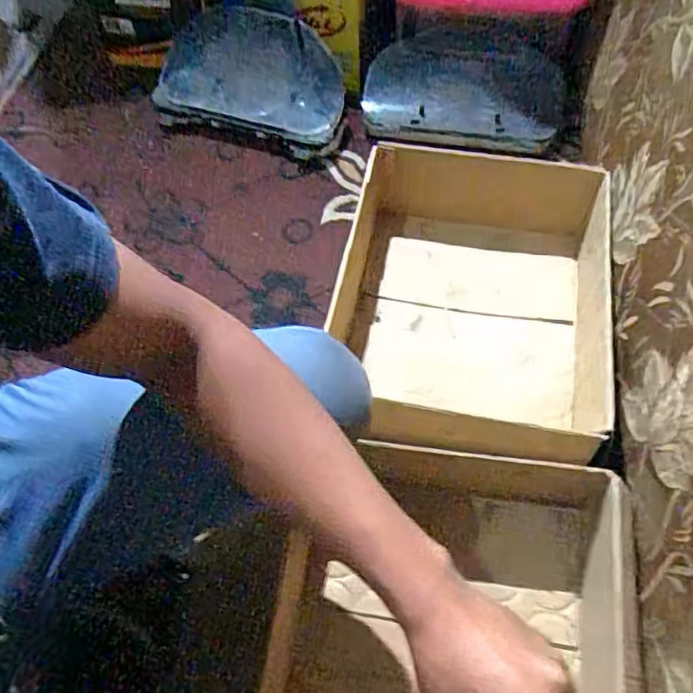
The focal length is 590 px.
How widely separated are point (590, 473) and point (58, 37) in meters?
1.247

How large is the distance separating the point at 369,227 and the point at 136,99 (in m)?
0.534

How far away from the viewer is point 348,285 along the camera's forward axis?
1.019 meters

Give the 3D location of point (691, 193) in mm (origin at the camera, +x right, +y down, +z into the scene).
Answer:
(380, -168, 644)

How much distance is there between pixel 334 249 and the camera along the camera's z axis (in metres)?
1.031

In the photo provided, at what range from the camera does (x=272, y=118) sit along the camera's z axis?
1070mm

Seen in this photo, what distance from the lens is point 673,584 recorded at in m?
0.601

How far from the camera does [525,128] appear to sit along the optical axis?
3.302 feet

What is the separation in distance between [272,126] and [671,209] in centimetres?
67.9

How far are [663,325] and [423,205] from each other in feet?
1.444

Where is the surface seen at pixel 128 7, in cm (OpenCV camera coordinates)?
(-39.9, -62.3, 109.5)

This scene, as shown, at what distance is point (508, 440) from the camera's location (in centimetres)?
66.9

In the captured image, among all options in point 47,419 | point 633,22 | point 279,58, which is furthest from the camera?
point 279,58

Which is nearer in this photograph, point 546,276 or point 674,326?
point 674,326

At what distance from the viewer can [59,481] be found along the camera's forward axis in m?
0.475

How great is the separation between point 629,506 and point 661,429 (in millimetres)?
108

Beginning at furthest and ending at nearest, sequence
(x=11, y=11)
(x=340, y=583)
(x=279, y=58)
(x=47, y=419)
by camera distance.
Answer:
1. (x=11, y=11)
2. (x=279, y=58)
3. (x=340, y=583)
4. (x=47, y=419)

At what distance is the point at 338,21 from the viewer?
1.025 metres

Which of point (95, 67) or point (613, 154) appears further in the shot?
point (95, 67)

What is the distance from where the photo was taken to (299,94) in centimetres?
108.9

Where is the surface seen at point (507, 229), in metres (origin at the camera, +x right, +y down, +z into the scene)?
(0.261, -0.190, 0.954)

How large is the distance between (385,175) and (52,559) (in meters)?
0.729

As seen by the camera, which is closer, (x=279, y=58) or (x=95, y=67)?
(x=279, y=58)
